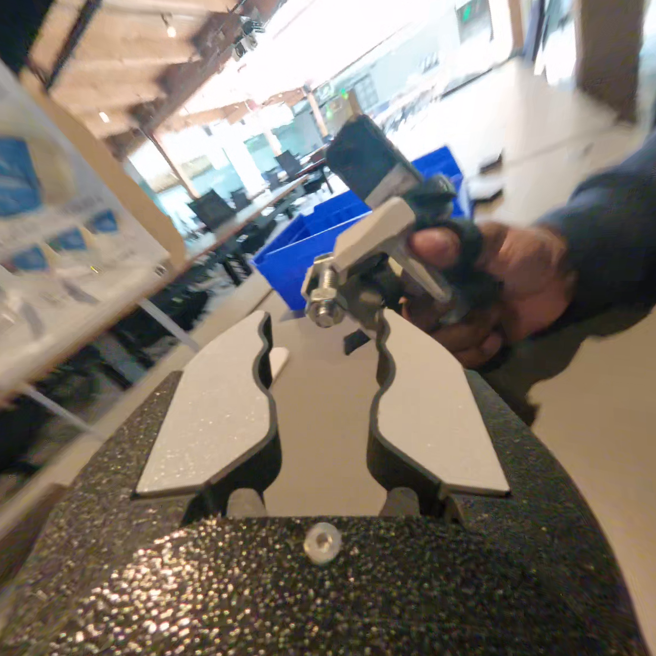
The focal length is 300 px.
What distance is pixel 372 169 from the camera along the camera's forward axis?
0.242 metres

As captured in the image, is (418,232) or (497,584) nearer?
(497,584)

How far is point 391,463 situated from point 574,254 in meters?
0.213

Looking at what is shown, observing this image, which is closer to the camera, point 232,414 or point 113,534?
point 113,534

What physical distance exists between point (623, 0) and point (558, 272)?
168.7 centimetres

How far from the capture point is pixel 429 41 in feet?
15.894

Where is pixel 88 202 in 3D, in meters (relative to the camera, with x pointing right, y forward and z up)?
(-0.267, 0.341, 0.138)

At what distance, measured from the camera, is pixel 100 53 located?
4308 millimetres

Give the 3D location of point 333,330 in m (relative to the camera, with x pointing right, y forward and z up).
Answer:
(0.007, 0.389, -0.005)

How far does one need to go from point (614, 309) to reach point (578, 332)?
33 mm

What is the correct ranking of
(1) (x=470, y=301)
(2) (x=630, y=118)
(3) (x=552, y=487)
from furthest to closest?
(2) (x=630, y=118)
(1) (x=470, y=301)
(3) (x=552, y=487)

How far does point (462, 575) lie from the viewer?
0.144 feet

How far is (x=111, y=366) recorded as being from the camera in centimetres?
170.1

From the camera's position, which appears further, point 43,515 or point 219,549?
point 43,515

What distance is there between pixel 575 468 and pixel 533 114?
972 millimetres

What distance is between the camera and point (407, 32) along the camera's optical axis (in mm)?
4848

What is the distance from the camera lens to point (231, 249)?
2.220 metres

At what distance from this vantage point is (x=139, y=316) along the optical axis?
1998mm

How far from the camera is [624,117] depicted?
4.052 feet

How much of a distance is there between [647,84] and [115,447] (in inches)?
78.00

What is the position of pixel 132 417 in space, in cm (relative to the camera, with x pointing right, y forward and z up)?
(-4.9, 7.4, -2.3)

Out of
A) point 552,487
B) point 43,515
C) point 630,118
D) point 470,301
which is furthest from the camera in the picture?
point 630,118

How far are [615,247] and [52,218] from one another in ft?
1.603
